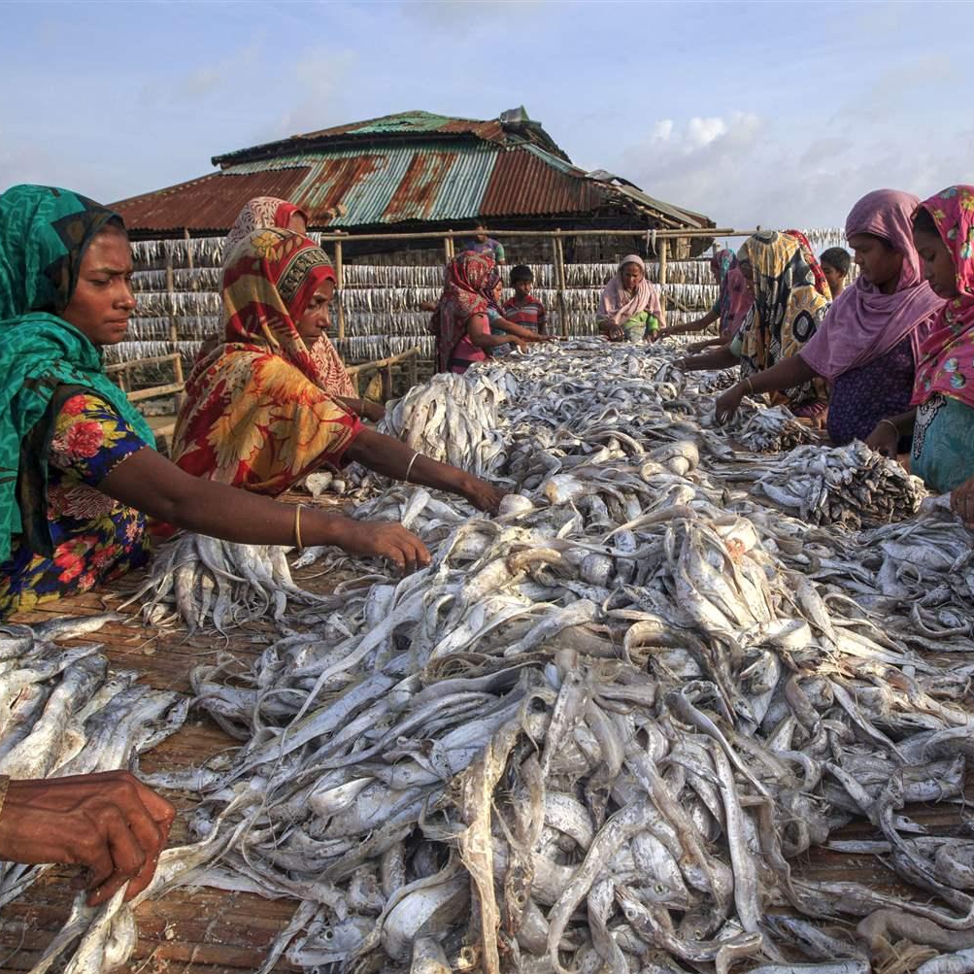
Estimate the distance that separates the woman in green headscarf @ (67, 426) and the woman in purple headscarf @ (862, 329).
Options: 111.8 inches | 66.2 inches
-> 66.2 inches
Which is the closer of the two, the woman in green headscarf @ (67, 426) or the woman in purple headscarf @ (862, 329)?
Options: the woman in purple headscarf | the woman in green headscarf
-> the woman in green headscarf
